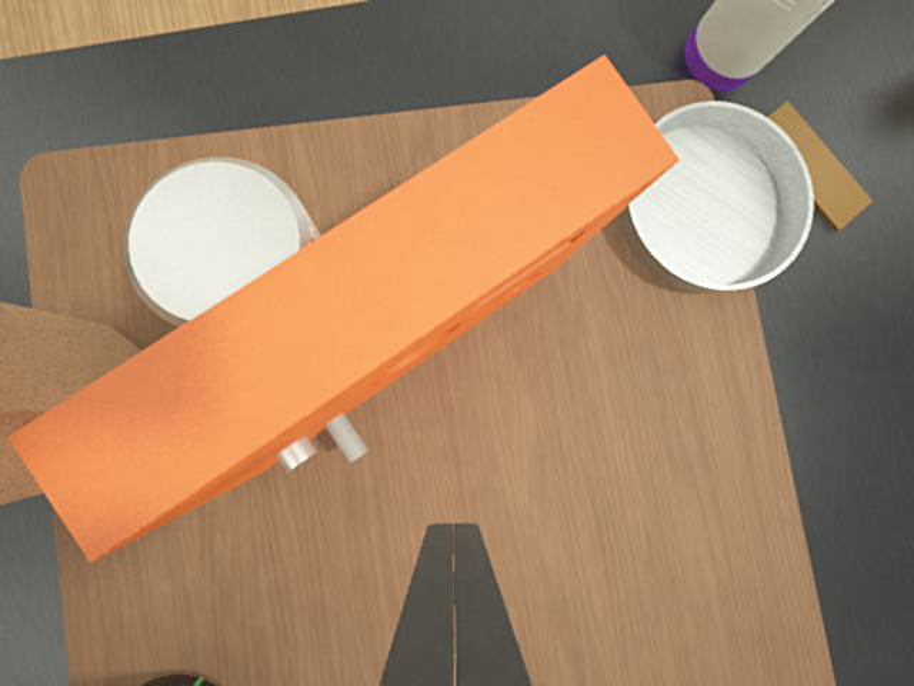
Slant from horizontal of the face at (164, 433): 0°
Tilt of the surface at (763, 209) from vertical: 90°
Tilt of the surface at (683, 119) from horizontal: 81°
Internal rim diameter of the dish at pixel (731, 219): 112 mm
